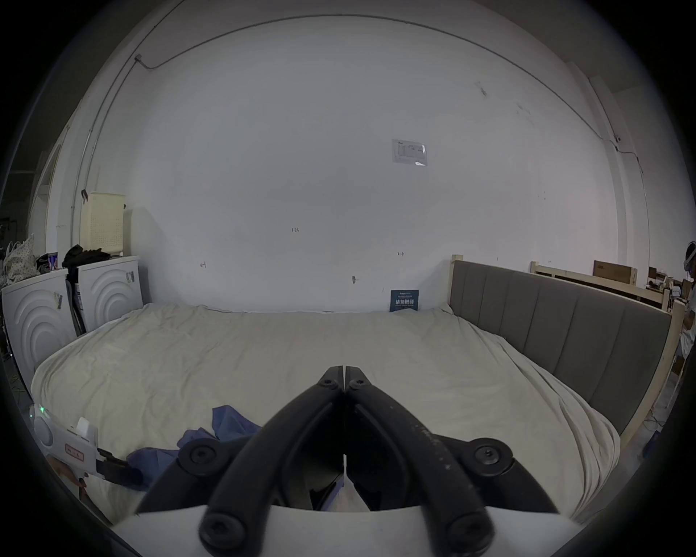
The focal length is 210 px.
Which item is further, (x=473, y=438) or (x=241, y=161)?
(x=241, y=161)

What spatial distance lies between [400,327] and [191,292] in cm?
133.2

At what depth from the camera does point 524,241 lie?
46.56 inches

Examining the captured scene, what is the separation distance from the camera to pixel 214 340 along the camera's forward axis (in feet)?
2.244

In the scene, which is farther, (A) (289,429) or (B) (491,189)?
(B) (491,189)

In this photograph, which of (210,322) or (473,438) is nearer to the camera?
(473,438)

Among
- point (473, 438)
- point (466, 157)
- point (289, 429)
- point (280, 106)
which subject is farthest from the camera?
point (466, 157)

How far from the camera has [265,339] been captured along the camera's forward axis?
742 mm

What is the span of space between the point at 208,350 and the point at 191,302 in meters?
0.802

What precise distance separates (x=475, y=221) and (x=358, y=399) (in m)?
1.424

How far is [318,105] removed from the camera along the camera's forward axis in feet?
3.243

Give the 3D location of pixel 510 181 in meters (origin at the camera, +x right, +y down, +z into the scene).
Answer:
(1.205, -0.726, 1.106)

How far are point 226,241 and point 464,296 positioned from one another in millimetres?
1389

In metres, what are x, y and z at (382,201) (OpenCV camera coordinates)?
(0.198, -0.444, 1.113)

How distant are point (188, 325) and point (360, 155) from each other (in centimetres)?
129.3

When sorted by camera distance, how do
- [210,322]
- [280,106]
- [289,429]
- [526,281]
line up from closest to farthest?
[289,429], [526,281], [210,322], [280,106]

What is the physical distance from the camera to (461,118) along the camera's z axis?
1.023m

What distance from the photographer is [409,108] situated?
101.1 cm

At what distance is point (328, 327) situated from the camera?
90.1cm

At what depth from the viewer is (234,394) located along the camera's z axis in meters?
0.418

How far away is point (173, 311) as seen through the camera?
0.906 meters

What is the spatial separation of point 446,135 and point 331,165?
0.808 m

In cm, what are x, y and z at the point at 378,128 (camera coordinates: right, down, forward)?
(18.3, -91.8, 103.5)
